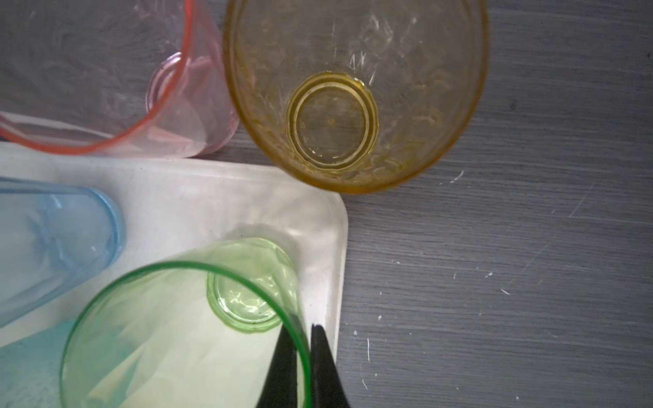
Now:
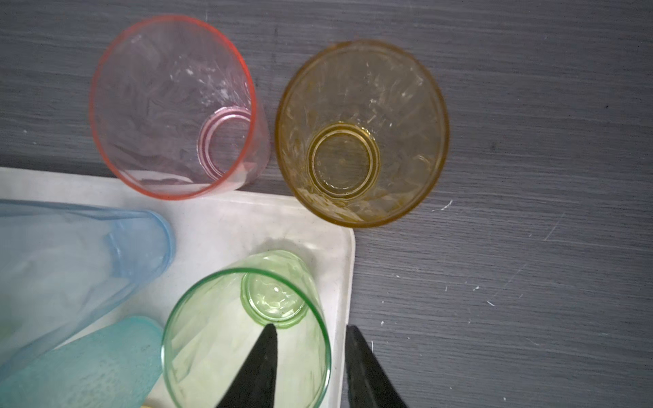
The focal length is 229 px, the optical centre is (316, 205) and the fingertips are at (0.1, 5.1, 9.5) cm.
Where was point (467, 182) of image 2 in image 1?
[482, 149]
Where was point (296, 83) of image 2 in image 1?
out of view
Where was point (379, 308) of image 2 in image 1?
[376, 301]
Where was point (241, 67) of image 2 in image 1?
out of view
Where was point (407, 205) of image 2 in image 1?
[418, 164]
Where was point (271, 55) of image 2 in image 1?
out of view
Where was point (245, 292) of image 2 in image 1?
[213, 290]
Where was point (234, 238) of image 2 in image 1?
[198, 220]
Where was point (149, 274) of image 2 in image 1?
[88, 266]
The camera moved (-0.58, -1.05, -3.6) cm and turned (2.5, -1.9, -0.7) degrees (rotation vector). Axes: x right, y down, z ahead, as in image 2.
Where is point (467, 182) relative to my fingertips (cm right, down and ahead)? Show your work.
Same point in image 1: (482, 149)
Lens distortion: small
Corrected for the turn = (482, 149) rotated by (-2.5, 1.9, 0.7) degrees = (493, 160)
Parallax in x = 493 - 467 = 26 px
Pixels from centre = 493 - 316 = 177 px
Depth = (focal length * move right - pixels from centre * move ahead) / parallax = (229 * (-0.58) - 177 * (-3.6)) / 26 = (-132.82 - (-637.2)) / 26 = 504.38 / 26 = 19.4 cm
Right of the camera = (x - centre x) * depth / focal length = (467 - 316) * 19.4 / 229 = 12.8 cm
Down from the camera = (y - centre y) * depth / focal length = (182 - 205) * 19.4 / 229 = -1.9 cm
From the fingertips = (right, down, depth) - fingertips = (12.8, -1.9, 19.4) - (0.1, 5.1, 9.5) = (12.7, -7.0, 9.9) cm
Between the fingers? no
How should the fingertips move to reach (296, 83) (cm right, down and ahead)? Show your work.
Same point in image 1: out of view, so can't triangulate
Estimated depth: about 10.9 cm
Right of the camera: about -1.0 cm
Down from the camera: about -5.4 cm
From the fingertips = (right, down, depth) - fingertips = (-1.0, -5.4, 10.9) - (0.1, 5.1, 9.5) = (-1.1, -10.5, 1.4) cm
Between the fingers? no
